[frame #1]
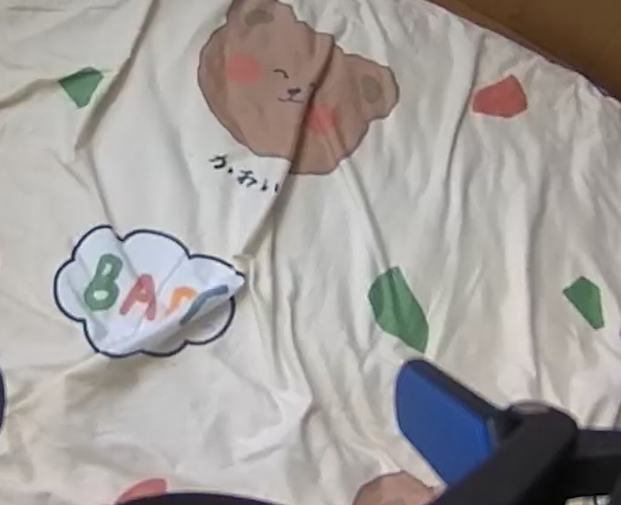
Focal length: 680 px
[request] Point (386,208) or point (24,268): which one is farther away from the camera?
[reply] point (386,208)
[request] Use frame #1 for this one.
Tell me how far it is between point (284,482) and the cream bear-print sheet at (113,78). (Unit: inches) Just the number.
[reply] 16.2
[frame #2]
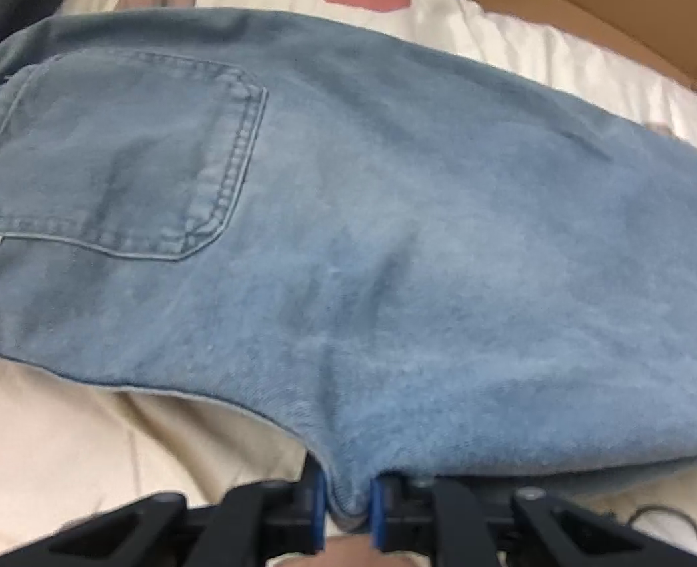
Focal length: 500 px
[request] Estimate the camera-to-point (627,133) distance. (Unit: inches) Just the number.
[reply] 13.5
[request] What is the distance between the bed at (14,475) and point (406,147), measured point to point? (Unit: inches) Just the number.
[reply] 12.1
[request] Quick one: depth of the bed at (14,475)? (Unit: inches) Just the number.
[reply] 8.4
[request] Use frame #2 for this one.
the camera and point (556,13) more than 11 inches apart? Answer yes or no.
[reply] Yes.
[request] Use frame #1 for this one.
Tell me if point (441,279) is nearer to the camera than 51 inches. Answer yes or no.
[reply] Yes.
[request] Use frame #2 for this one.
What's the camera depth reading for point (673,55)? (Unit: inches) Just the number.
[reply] 19.0
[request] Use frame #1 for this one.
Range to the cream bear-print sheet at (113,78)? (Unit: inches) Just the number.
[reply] 24.3
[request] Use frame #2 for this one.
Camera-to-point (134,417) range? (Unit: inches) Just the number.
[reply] 9.1
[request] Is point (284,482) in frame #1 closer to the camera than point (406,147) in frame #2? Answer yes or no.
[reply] No.
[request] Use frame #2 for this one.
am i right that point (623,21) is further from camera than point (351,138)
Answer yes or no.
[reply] Yes.
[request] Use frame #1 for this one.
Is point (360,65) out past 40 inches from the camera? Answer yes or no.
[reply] No.
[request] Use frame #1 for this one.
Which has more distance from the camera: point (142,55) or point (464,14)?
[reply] point (464,14)
